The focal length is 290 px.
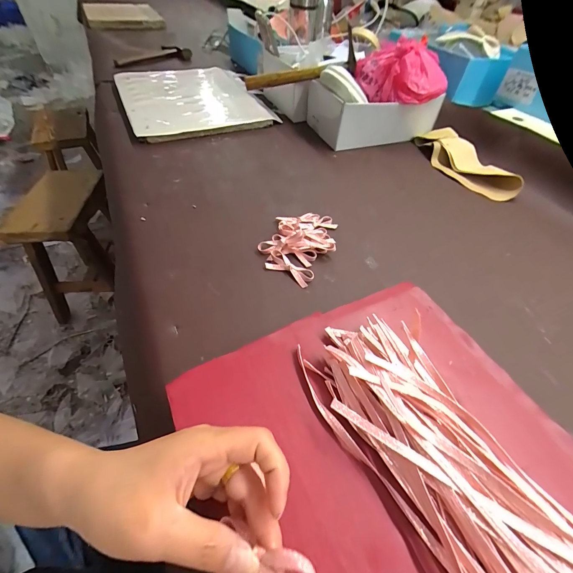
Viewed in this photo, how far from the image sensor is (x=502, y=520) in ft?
0.611

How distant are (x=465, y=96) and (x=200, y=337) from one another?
77.7 centimetres

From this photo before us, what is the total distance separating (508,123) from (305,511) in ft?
2.353

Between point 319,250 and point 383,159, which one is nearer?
point 319,250

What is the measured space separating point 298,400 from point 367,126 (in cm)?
54.5

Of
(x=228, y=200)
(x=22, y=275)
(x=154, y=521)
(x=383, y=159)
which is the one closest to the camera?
(x=154, y=521)

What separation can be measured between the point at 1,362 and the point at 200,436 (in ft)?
4.296

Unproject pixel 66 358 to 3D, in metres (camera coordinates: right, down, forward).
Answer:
(-0.794, 0.259, 1.061)

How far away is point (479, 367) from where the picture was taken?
0.949ft

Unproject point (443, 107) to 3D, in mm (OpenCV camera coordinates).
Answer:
(348, -397, 651)

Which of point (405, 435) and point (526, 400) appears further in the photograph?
point (526, 400)

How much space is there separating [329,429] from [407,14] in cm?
105.4

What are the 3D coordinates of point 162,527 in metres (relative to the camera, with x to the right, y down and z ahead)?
(-0.062, 0.121, 0.147)

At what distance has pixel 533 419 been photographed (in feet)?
0.854

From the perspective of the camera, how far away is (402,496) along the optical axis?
0.217 meters

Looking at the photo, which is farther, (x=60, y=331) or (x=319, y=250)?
(x=60, y=331)

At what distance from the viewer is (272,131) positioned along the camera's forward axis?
677 millimetres

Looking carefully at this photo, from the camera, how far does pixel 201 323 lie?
36.3 centimetres

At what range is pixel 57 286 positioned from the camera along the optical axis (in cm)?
106.2

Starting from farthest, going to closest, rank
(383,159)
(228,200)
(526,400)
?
(383,159) → (228,200) → (526,400)

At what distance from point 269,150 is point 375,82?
0.779ft

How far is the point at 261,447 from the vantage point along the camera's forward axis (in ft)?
0.562

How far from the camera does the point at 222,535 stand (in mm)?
156
